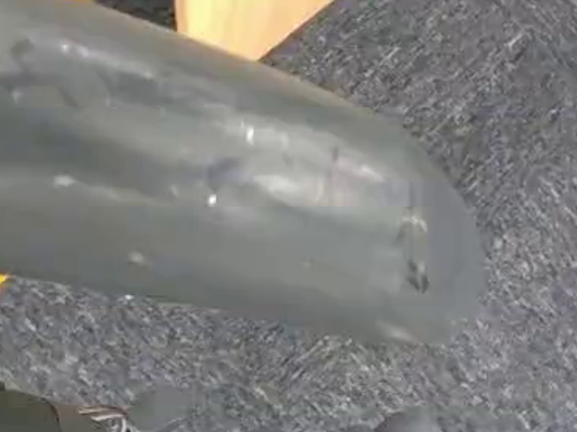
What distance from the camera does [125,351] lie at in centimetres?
66.4

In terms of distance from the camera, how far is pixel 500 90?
2.492 feet

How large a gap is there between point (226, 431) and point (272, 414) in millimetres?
50

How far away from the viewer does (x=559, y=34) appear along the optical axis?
0.78 meters

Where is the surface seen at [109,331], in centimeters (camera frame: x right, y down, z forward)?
(-17.9, 11.7, 66.4)

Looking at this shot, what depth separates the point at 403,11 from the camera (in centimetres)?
75.7

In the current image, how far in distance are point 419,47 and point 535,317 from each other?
320mm

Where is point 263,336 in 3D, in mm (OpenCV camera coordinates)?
(-26, 124, 685)

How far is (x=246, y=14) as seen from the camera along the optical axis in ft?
1.91

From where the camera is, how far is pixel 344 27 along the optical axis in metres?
0.74

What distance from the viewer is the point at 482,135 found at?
2.459ft

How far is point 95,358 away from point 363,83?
15.83 inches

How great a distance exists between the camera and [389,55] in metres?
0.75

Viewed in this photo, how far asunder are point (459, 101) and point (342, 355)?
30.4 centimetres

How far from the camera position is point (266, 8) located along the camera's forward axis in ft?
1.99

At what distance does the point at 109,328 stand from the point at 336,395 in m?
0.24

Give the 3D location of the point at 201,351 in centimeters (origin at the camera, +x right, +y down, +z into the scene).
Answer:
(-8.9, 13.9, 67.6)

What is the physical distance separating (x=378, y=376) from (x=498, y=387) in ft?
0.43
